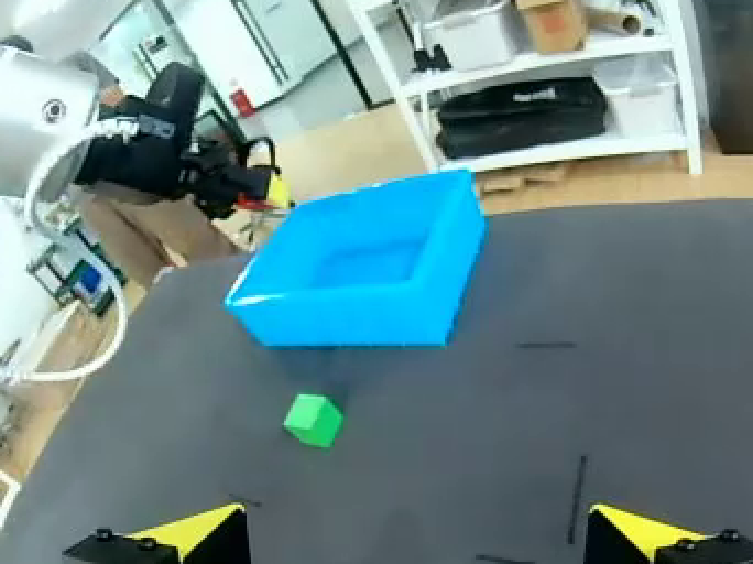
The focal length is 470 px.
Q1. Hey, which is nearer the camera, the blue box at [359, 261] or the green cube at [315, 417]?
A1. The green cube.

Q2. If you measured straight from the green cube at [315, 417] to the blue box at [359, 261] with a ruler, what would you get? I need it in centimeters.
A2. Roughly 23.0 cm.

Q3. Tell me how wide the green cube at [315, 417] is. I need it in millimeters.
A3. Roughly 42 mm.

